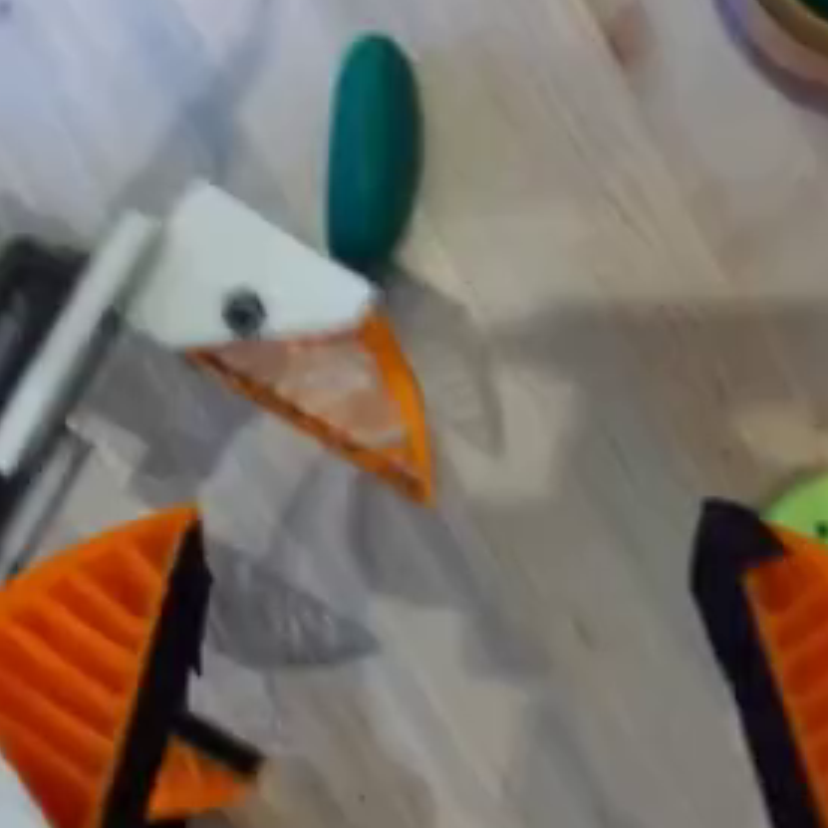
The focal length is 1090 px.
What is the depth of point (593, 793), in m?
0.469
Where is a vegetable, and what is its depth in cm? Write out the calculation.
Pixel: (375, 150)
Edge pixels: (327, 156), (419, 156)
Size in the image = 419 − 327 = 92 px
Actual size ≈ 3.5 cm
Distance = focal length × actual size / size in the image = 1090 × 3.5 / 92 = 41.5 cm
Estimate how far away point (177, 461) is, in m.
0.464
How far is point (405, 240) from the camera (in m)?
0.438
